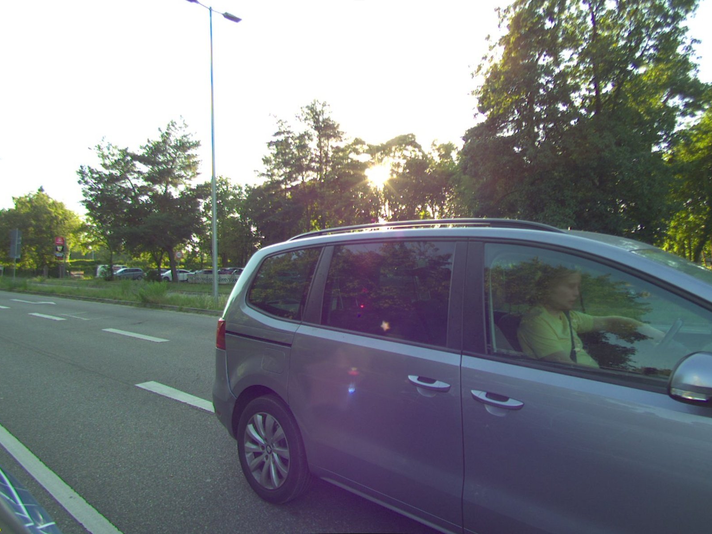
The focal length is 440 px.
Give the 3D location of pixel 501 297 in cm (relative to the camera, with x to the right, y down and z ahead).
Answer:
(67, 14, 203)

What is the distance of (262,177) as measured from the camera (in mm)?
57274

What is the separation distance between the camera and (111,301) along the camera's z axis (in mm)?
18498

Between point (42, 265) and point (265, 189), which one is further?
point (42, 265)

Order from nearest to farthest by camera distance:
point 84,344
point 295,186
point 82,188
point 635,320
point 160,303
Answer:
point 635,320 < point 84,344 < point 160,303 < point 82,188 < point 295,186

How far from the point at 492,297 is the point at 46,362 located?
7.73m

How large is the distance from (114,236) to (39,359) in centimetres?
3286

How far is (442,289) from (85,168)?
42270 mm

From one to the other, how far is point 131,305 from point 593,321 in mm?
17621

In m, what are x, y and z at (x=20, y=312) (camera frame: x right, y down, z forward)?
(-11.65, 1.54, 15.58)

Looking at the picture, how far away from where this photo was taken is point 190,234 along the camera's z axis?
4063 cm

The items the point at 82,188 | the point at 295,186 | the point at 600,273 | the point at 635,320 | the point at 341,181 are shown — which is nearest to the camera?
the point at 600,273

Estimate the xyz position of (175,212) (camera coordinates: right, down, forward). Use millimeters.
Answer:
(-18745, -5528, 46317)

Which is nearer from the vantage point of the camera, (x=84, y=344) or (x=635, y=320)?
(x=635, y=320)

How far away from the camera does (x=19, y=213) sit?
69870 mm

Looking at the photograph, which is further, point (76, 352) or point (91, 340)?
point (91, 340)

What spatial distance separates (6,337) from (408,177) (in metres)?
39.0

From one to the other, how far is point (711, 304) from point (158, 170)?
144 feet

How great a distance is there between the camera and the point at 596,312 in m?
2.78

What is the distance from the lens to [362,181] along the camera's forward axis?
4788cm

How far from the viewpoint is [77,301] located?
20.7 m

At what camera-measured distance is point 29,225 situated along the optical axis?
66758 mm

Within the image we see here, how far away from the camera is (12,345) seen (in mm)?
8777
